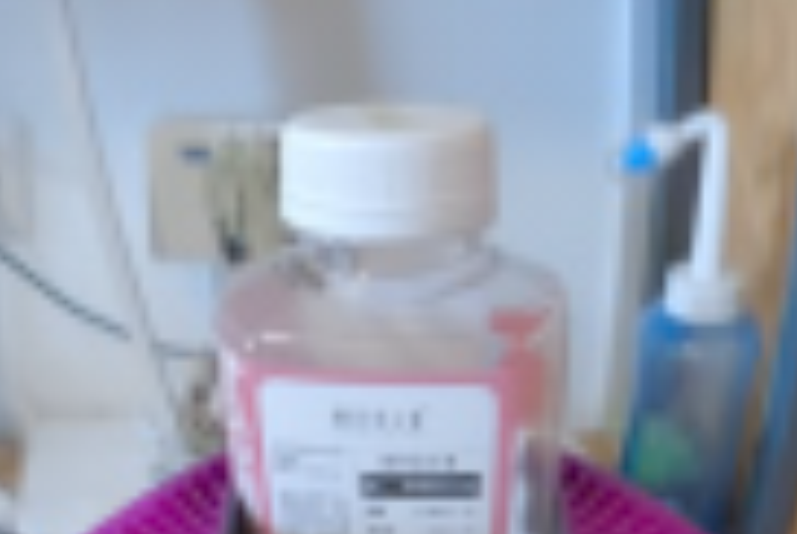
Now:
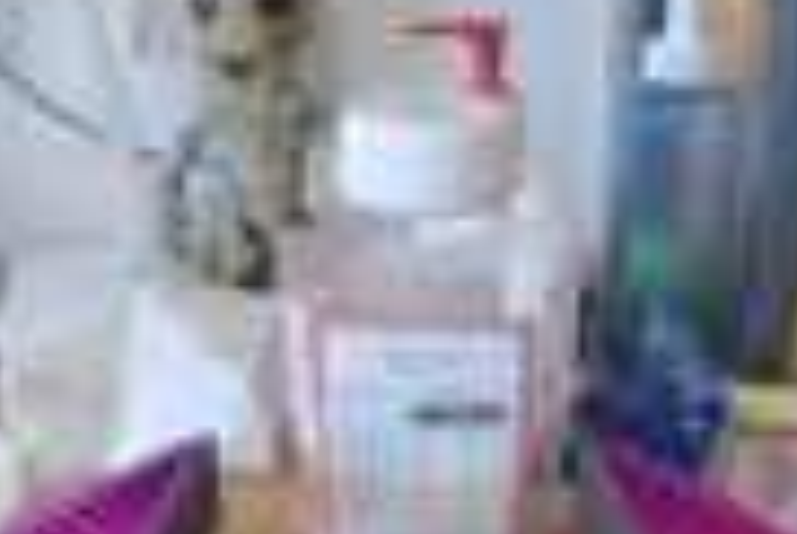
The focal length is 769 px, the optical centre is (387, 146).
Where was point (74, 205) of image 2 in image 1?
[88, 385]
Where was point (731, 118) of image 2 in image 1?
[748, 348]
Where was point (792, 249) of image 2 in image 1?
out of view
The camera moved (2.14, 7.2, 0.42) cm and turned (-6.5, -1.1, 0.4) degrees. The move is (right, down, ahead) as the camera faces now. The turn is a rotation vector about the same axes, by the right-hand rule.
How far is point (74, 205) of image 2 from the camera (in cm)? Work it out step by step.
In image 1: (88, 385)
Lens distortion: too large to triangulate
Depth by eye: about 51.4 cm
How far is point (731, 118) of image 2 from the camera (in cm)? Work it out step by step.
In image 1: (748, 348)
Lens distortion: too large to triangulate
Depth by eye: about 33.6 cm
